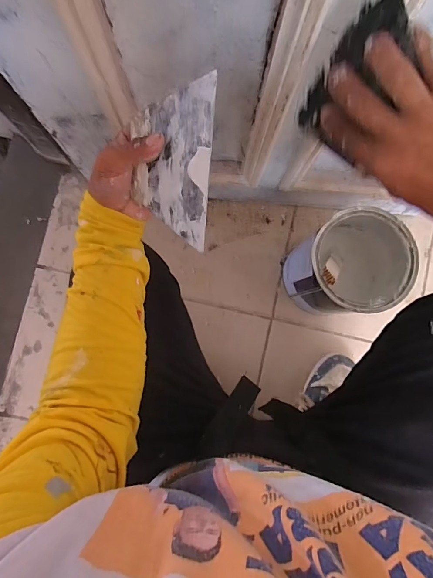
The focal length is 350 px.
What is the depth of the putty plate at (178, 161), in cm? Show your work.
Opposite edges: (212, 71), (198, 251)
True span ≈ 16.9 cm
Span in the image = √((212 - 198)² + (251 - 71)²) = 181 px
Distance from the camera = focal length × true span / span in the image = 350 × 16.9 / 181 = 32.7 cm
